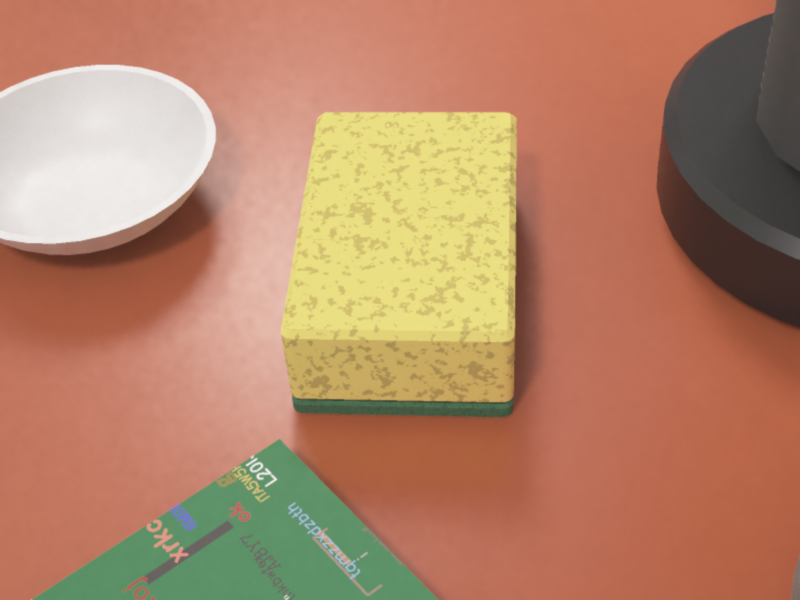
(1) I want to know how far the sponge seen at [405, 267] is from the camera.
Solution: 39.4 cm
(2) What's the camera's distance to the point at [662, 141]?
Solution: 44.4 cm
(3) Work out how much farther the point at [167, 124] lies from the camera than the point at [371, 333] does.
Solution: 10.6 cm
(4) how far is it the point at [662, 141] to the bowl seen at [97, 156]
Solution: 20.0 cm
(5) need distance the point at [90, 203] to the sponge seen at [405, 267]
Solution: 13.5 cm
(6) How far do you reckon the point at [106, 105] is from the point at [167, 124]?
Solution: 2.6 cm
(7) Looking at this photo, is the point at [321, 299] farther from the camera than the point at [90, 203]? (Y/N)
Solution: N
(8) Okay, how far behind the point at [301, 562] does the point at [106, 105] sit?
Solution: 13.8 cm
